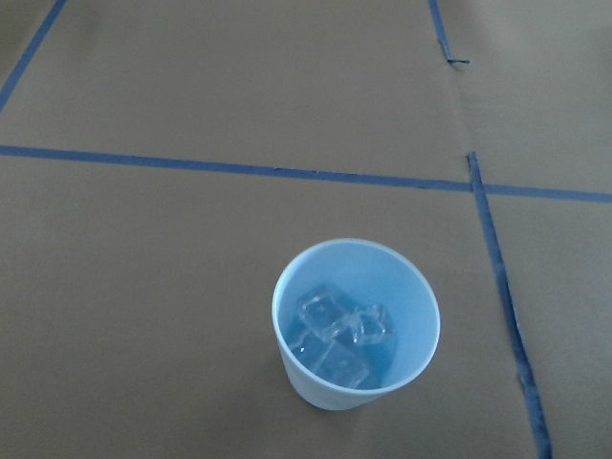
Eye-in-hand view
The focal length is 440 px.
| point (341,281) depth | 252 mm |
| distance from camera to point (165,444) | 242 mm |
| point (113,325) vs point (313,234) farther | point (313,234) |
